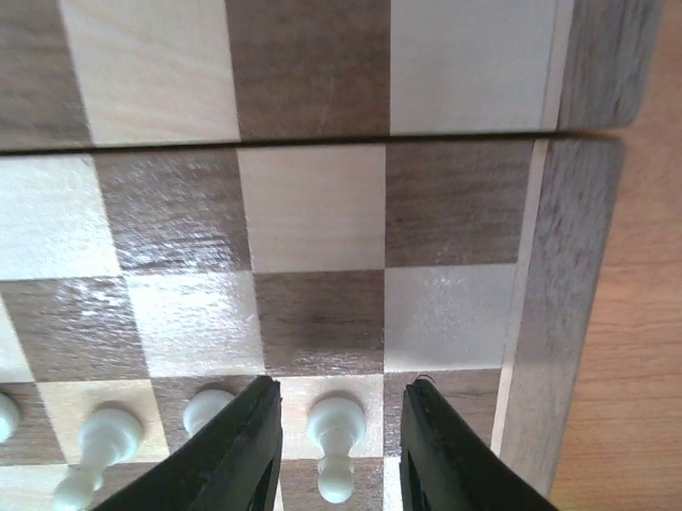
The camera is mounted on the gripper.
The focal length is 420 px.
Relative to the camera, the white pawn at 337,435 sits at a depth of 10.5 cm.
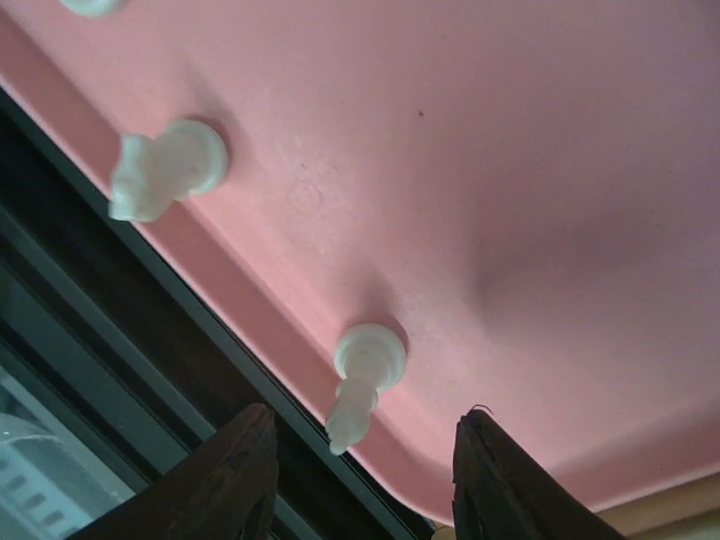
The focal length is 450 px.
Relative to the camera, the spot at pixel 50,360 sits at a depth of 16.1 cm.
